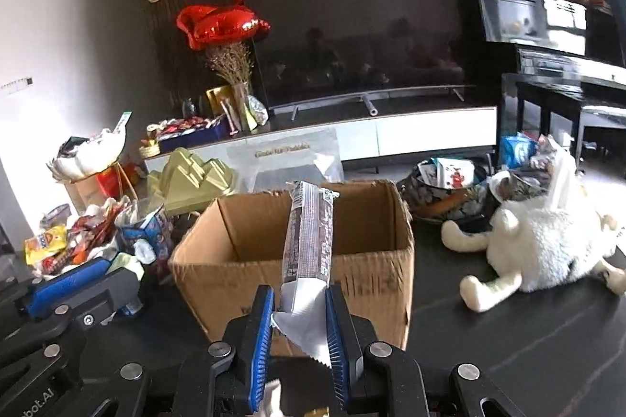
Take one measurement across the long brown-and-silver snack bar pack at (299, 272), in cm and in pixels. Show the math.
Actual size: about 2.1 cm
Endpoints: (281, 272), (330, 274)
Size in pixels = sqrt((330 - 281)^2 + (274 - 272)^2) = 49 px
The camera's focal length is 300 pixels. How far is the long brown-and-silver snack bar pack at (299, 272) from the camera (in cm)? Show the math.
Depth = focal length * actual size / size in pixels = 300 * 2.1 / 49 = 12.9 cm
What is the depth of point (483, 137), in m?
1.281
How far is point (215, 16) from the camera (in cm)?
114.4
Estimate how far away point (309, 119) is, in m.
1.431
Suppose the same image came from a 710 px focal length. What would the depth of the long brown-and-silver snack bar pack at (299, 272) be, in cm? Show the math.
Depth = focal length * actual size / size in pixels = 710 * 2.1 / 49 = 30.4 cm
